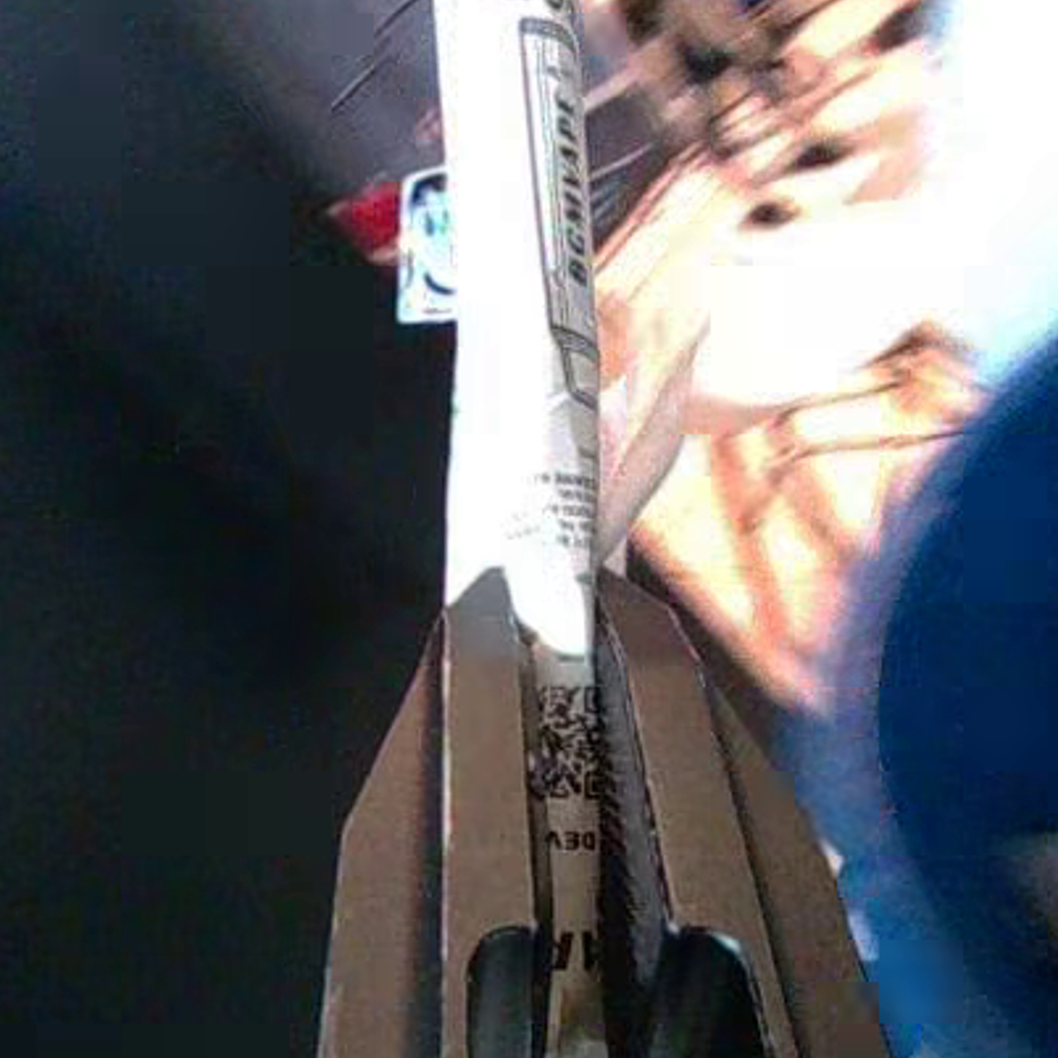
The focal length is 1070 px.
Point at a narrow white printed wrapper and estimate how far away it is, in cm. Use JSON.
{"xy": [525, 396], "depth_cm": 11.0}
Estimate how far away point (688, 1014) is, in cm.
7.0
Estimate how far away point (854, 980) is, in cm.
6.7
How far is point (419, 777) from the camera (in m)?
0.077
